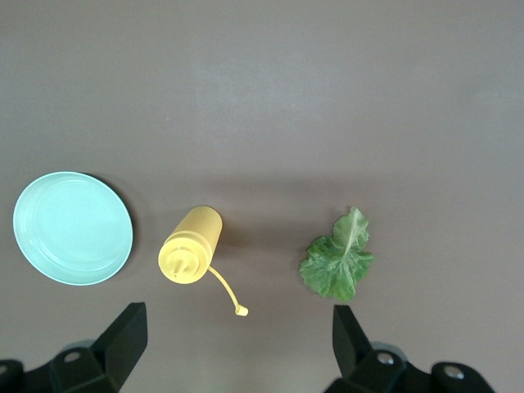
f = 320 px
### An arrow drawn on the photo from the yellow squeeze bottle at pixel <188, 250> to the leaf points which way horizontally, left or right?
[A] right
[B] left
A

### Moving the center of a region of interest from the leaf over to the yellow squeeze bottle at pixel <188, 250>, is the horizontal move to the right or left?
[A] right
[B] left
B

